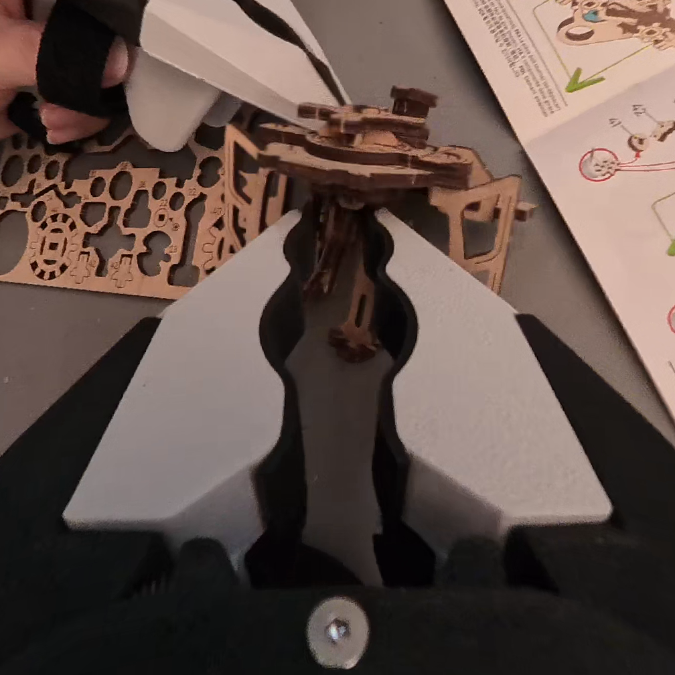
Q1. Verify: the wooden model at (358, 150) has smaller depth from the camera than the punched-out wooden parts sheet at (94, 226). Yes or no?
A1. Yes

